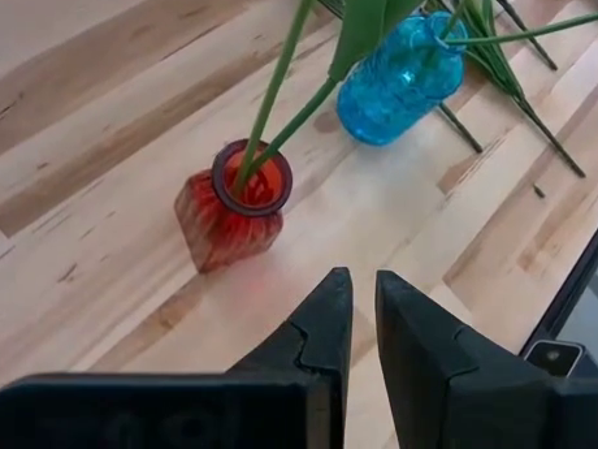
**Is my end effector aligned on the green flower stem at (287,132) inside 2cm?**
Nope

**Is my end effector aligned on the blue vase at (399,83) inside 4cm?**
Nope

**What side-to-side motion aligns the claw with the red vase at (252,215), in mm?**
Left by 44mm

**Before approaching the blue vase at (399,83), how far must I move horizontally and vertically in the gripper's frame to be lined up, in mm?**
Right by 36mm and up by 44mm

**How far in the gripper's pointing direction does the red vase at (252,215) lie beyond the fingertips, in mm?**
About 80mm

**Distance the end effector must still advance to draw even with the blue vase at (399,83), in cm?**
About 19.5cm

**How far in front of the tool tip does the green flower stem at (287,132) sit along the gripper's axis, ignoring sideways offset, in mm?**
About 93mm

